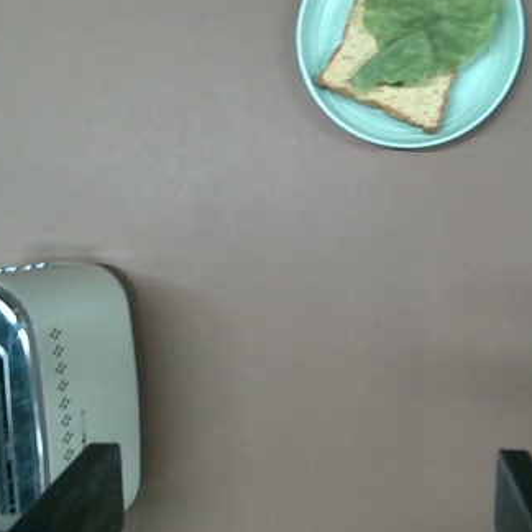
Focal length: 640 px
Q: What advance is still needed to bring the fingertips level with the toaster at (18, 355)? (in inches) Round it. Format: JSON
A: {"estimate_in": 11}
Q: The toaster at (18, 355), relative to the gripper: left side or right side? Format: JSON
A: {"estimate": "left"}
